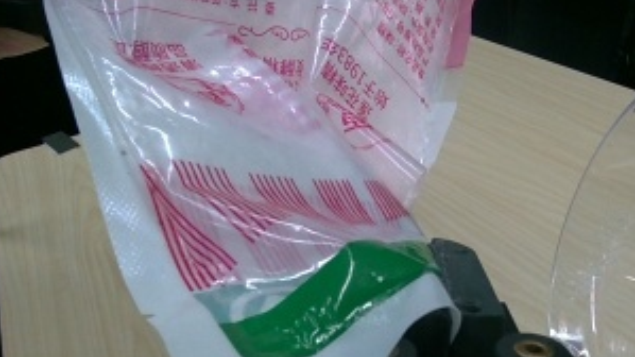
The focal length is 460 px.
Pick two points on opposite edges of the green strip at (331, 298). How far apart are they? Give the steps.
Real size ~ 1.1 cm
Opposite edges: (315, 272), (349, 326)
Apparent size = sqrt((349 - 315)**2 + (326 - 272)**2) = 64 px
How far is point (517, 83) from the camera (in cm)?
52.7
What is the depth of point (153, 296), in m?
0.07
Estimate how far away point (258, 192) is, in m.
0.08
